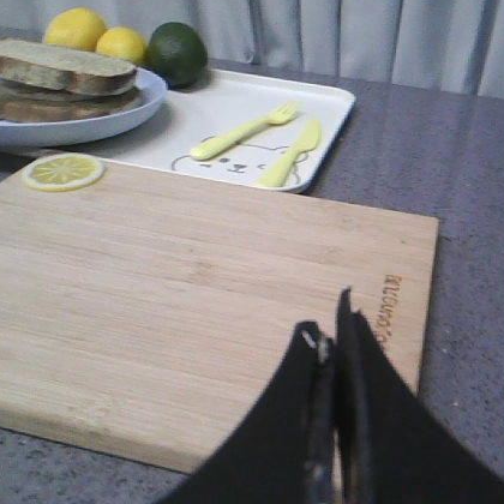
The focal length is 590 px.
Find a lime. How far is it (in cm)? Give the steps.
Location: (177, 54)
Opposite edges: (153, 32), (198, 73)
Size in pixels = sqrt((198 - 153)^2 + (73 - 32)^2) = 61 px
Real size ≈ 6.7 cm
Depth = focal length * real size / size in pixels = 590 * 6.7 / 61 = 64.8 cm
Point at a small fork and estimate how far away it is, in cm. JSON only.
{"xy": [283, 113], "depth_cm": 63.3}
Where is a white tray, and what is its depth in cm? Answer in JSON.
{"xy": [193, 114], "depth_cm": 62.9}
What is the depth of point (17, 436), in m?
0.279
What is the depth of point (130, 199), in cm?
44.0
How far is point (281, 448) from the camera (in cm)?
7.2
